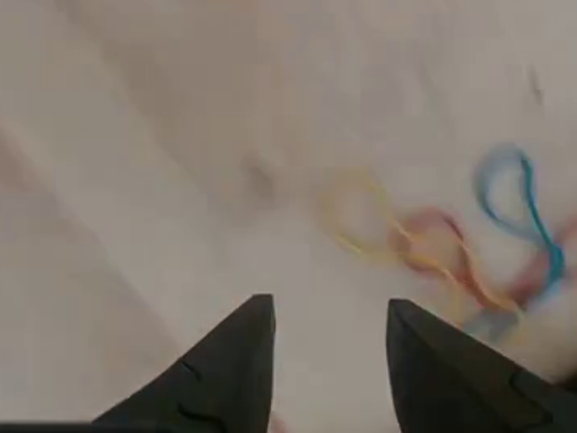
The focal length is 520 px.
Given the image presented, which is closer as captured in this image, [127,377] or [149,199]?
[149,199]

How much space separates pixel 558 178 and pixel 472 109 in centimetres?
6.8

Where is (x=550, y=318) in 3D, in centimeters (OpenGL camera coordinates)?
(15.5, -6.0, -30.5)

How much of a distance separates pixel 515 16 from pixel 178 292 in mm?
191

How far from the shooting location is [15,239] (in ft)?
0.680

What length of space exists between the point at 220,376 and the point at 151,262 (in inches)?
6.52

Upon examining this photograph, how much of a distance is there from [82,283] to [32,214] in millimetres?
37

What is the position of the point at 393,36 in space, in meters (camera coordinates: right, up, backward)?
(0.043, 0.074, -0.214)

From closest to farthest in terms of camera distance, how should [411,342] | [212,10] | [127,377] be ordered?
[411,342], [212,10], [127,377]

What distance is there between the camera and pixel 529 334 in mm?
306

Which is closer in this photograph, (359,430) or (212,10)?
(212,10)

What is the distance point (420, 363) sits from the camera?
0.279 ft

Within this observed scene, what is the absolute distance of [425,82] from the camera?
22.5cm

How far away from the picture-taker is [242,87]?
20.6 centimetres

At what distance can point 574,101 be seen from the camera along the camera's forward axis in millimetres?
249

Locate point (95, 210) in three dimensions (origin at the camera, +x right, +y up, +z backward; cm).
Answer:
(-7.9, 0.2, -21.1)

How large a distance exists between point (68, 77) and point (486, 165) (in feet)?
0.616

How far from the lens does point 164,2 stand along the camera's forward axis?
0.614 ft

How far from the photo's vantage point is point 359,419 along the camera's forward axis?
299 millimetres

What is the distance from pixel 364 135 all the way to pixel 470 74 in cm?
5.4

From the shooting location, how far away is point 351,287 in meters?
0.259

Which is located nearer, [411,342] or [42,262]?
[411,342]

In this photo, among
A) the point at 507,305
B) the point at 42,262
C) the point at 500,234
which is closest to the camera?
the point at 42,262
